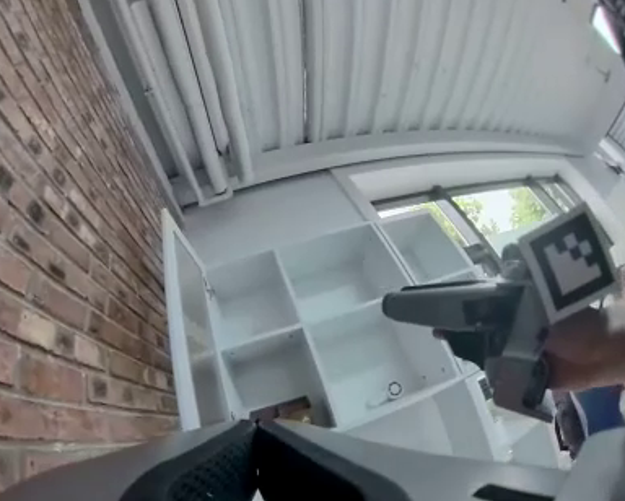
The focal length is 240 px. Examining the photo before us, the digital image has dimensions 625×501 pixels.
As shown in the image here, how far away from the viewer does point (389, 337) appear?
3.109 ft

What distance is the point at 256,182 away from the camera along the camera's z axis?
1597 mm

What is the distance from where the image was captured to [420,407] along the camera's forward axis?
0.788 meters

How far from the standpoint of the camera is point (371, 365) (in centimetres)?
87.2

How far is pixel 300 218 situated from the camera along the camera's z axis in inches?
58.62

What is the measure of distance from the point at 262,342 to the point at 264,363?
0.191 m

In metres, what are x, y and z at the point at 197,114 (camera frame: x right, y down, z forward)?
(-0.454, -0.603, 0.947)

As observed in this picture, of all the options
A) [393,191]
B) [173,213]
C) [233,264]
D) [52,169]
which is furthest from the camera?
[393,191]

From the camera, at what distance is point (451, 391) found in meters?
0.708

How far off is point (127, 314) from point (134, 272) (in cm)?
14.4

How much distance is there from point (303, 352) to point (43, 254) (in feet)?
2.514

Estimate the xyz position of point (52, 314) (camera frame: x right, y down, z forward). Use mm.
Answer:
(-353, 70, 214)

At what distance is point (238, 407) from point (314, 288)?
0.592 metres

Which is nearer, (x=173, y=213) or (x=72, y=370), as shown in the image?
(x=72, y=370)

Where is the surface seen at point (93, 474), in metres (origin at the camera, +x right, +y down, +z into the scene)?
(-0.062, 0.064, 0.034)

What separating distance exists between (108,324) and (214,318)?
0.391 metres

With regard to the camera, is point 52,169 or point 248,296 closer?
point 52,169

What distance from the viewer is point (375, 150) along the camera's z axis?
1.834 metres

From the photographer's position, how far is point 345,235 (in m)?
0.991

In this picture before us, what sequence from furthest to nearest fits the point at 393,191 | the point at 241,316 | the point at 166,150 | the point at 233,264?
the point at 393,191 > the point at 166,150 > the point at 241,316 > the point at 233,264

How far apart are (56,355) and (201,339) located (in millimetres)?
359

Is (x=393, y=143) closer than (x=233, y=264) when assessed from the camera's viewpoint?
No

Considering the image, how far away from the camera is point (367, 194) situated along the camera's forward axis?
6.556ft
